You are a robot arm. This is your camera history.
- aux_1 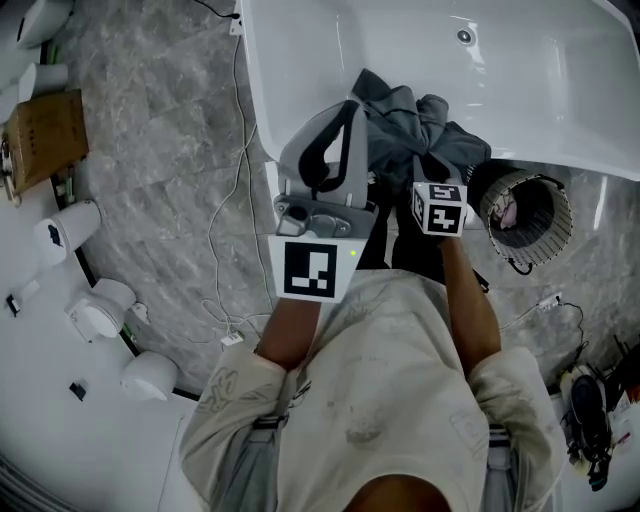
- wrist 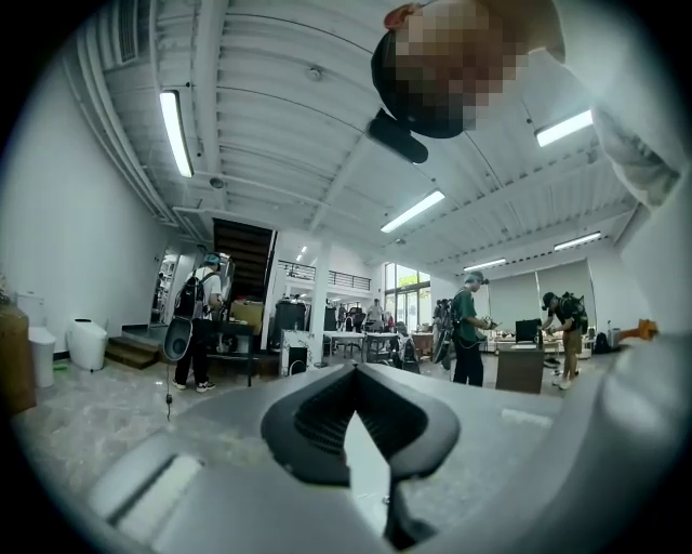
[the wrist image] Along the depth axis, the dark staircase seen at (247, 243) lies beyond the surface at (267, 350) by 0.57m.
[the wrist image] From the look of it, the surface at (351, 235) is 3.46m from the camera.
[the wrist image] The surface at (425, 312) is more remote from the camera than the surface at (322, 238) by 1.42m.
